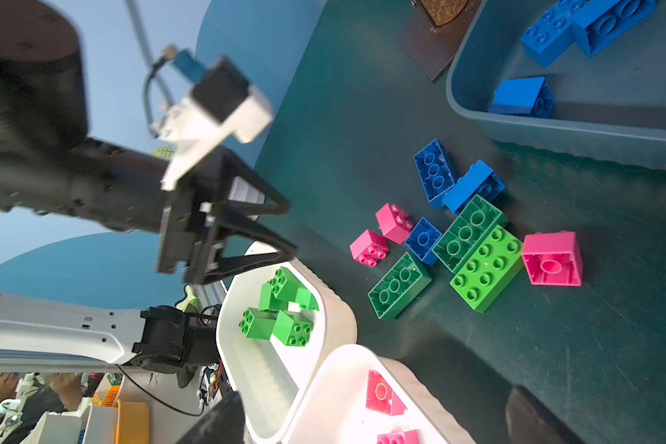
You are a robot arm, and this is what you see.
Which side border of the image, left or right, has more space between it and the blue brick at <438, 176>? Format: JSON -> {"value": "left"}
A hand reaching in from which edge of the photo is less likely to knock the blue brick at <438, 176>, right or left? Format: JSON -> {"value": "left"}
